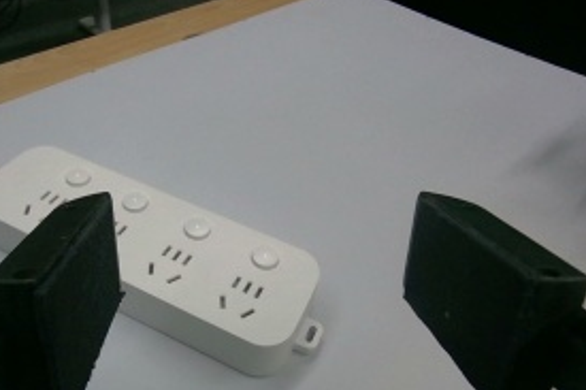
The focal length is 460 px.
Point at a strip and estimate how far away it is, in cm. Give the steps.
Location: (154, 250)
Endpoints: (123, 311), (180, 199)
Size in the image = sqrt((180 - 123)^2 + (311 - 199)^2) = 126 px
Actual size ≈ 7.4 cm
Depth = focal length * actual size / size in the image = 460 * 7.4 / 126 = 27.0 cm
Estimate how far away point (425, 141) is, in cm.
39.4
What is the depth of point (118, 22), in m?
2.04
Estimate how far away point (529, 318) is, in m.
0.07
